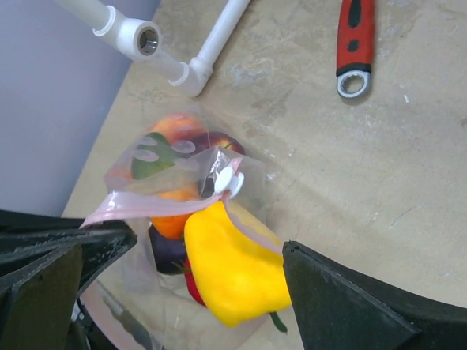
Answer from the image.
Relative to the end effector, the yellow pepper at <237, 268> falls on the right.
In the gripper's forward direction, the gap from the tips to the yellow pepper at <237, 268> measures 3.7 centimeters.
